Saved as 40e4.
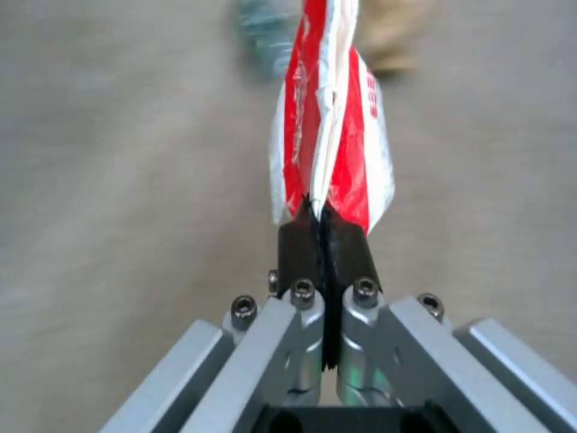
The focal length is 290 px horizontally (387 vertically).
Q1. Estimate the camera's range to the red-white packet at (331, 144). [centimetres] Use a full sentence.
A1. In this image, the depth of the red-white packet at (331, 144) is roughly 13.2 centimeters.

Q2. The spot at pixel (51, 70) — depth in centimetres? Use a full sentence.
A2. The camera is separated from the spot at pixel (51, 70) by 31.7 centimeters.

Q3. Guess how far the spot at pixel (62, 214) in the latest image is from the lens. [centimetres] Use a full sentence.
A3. Looking through the camera, the spot at pixel (62, 214) in the latest image is about 26.5 centimeters away.

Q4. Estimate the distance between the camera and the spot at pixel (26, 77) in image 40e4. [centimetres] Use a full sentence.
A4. The spot at pixel (26, 77) in image 40e4 has a depth from the camera of 31.0 centimeters.

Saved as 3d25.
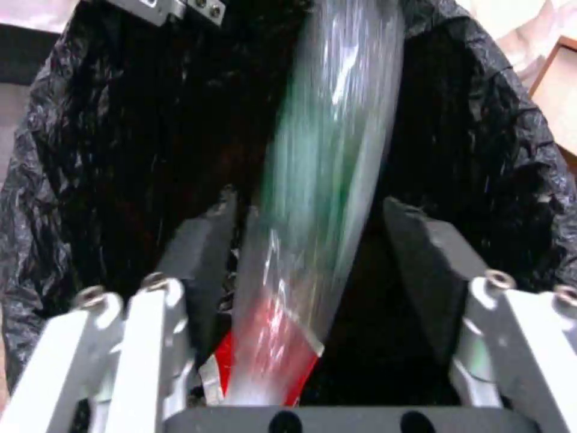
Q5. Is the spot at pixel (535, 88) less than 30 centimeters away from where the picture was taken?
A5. no

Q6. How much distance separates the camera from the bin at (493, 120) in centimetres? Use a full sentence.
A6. The bin at (493, 120) appears at a camera distance of 17.4 centimeters.

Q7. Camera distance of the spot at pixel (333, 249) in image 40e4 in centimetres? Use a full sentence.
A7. Seen from the camera, the spot at pixel (333, 249) in image 40e4 lies at a depth of 11.1 centimeters.

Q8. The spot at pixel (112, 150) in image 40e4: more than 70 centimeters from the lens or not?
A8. no

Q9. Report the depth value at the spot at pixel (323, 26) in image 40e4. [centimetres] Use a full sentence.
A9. The spot at pixel (323, 26) in image 40e4 appears at a camera distance of 14.0 centimeters.

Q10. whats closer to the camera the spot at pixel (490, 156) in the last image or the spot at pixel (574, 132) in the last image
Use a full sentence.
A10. Of the spot at pixel (490, 156) in the last image and the spot at pixel (574, 132) in the last image, the one in front from the camera's view is the spot at pixel (490, 156) in the last image.

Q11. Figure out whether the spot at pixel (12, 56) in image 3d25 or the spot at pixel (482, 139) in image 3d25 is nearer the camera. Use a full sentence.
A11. Between the spot at pixel (482, 139) in image 3d25 and the spot at pixel (12, 56) in image 3d25, the lens is nearest to the spot at pixel (482, 139) in image 3d25.

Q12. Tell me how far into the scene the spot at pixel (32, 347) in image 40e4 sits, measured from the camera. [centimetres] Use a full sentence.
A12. Relative to the camera, the spot at pixel (32, 347) in image 40e4 sits at a depth of 22.8 centimeters.

